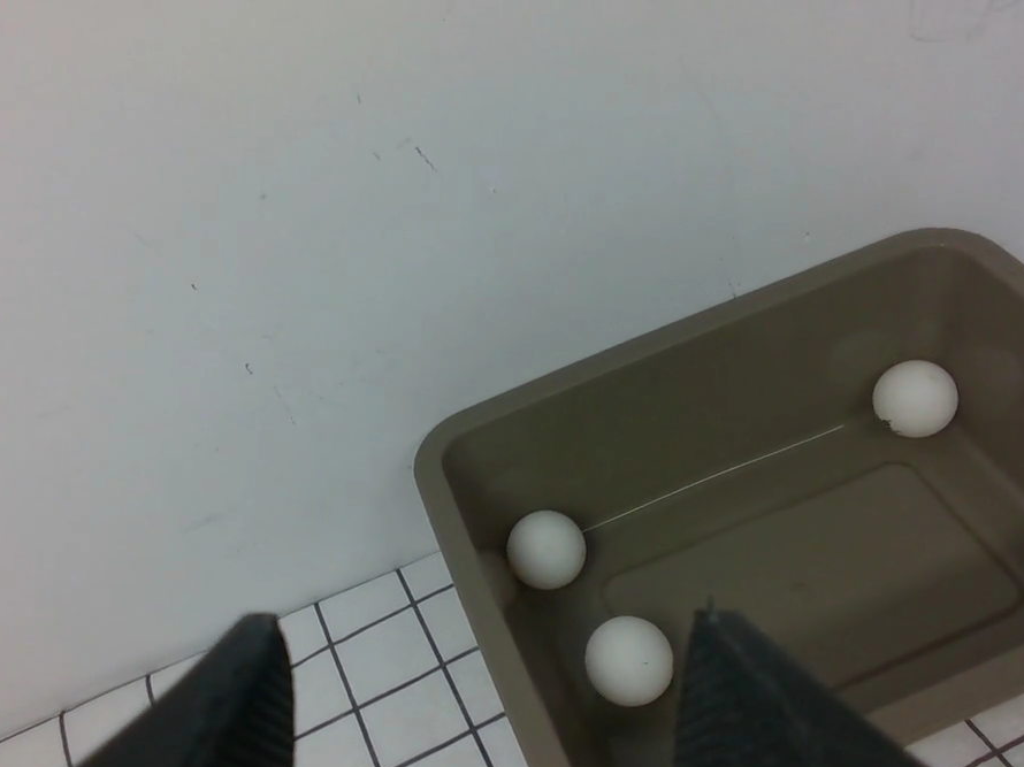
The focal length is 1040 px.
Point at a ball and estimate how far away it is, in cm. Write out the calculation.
Position in the image: (628, 653)
Edges: (628, 616), (628, 706)
Apparent size = 706 - 616 = 90 px
Actual size ≈ 3.8 cm
Depth = focal length * actual size / apparent size = 1040 * 3.8 / 90 = 43.9 cm
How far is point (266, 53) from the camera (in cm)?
35.4
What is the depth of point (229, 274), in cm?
40.8
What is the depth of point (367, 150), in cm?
39.4
